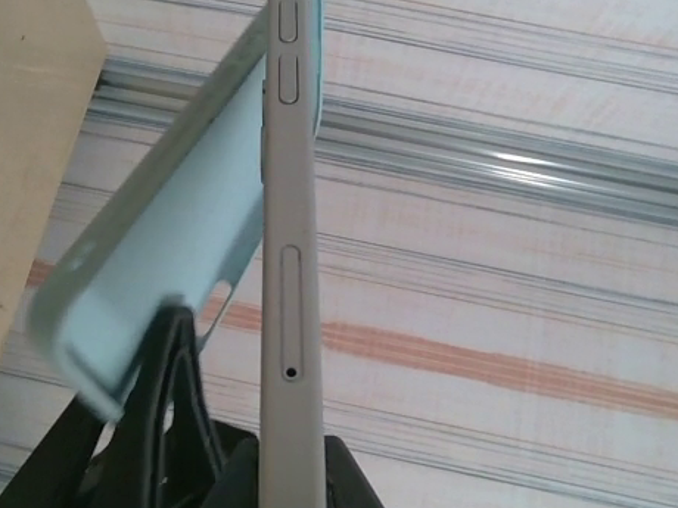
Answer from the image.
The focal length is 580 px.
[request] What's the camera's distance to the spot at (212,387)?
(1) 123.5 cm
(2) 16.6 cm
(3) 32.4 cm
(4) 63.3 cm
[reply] 4
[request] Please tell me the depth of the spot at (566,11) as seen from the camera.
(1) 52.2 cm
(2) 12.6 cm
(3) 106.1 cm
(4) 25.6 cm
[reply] 1
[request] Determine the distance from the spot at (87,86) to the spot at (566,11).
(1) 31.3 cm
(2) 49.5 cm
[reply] 2
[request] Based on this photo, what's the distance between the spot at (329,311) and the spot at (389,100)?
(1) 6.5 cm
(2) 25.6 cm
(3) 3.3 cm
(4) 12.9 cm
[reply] 2
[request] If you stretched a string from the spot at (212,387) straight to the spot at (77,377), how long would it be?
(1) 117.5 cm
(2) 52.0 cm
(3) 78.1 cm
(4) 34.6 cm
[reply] 2
